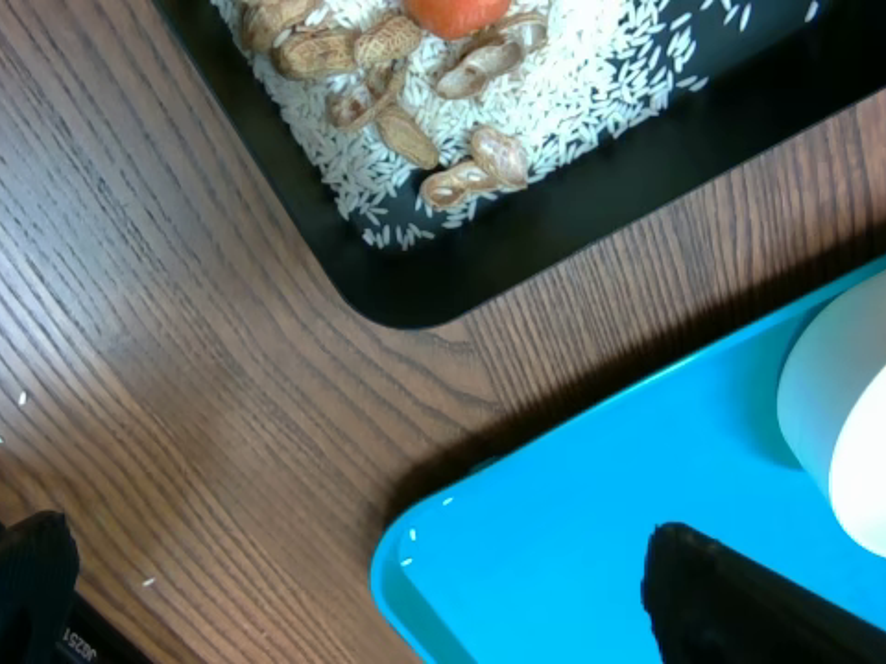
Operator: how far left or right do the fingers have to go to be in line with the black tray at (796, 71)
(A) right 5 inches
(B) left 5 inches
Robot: (A)
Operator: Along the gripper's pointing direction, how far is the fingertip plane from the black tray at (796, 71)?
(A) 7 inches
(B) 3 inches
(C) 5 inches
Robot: (C)
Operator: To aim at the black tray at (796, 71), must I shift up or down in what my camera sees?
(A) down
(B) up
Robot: (B)
